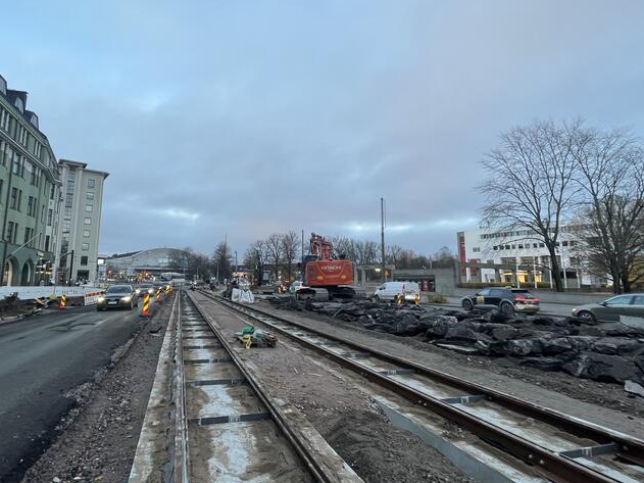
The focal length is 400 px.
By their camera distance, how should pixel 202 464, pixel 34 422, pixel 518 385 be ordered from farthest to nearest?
1. pixel 518 385
2. pixel 34 422
3. pixel 202 464

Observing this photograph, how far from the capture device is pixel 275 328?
16.1m

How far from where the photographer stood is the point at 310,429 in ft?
16.9

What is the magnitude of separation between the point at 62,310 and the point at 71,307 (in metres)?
2.91

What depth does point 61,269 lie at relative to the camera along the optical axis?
241 feet

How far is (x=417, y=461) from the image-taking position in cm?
454

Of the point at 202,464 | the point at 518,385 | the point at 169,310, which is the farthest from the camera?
the point at 169,310

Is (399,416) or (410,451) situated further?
(399,416)

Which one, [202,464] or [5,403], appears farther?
[5,403]

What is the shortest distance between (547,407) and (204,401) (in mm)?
5223

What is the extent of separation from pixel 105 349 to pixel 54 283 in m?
45.3

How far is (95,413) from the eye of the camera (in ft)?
19.0

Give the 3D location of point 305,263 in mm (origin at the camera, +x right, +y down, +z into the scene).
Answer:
(-1352, 1613, 29447)

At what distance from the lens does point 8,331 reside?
14.4m

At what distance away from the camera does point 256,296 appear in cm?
4721

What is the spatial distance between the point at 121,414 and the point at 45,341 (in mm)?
8621

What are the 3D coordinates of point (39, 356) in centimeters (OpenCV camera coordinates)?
(-726, 296, 965)

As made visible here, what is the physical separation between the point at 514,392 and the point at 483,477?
11.9 ft

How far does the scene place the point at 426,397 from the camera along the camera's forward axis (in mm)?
6378

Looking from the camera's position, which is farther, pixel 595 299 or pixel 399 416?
pixel 595 299

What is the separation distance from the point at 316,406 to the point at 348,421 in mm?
775

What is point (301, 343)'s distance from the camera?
40.7 ft

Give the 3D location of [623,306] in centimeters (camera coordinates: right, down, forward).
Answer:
(1198, 259, 1783)
